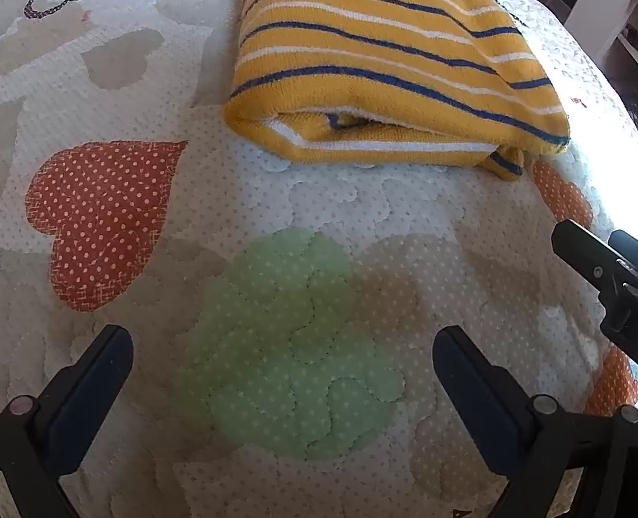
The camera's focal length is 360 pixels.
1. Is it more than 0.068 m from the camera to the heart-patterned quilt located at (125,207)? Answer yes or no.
Yes
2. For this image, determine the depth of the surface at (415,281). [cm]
15.6
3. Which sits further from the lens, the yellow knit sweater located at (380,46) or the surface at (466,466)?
yellow knit sweater located at (380,46)
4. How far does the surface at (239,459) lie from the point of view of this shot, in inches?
4.5
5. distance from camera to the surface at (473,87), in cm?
16.5
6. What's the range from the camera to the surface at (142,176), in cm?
15.4
